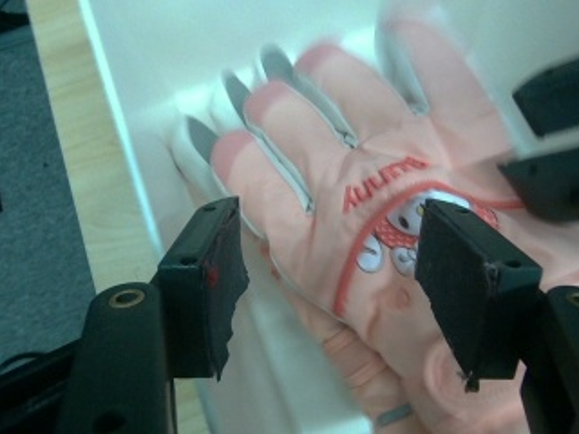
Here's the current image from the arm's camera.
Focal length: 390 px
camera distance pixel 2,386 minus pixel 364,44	-21 centimeters.
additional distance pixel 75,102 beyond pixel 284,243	11 centimeters.
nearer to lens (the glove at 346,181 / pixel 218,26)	The glove at 346,181.
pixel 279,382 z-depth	21 centimeters.
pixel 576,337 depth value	6 centimeters.
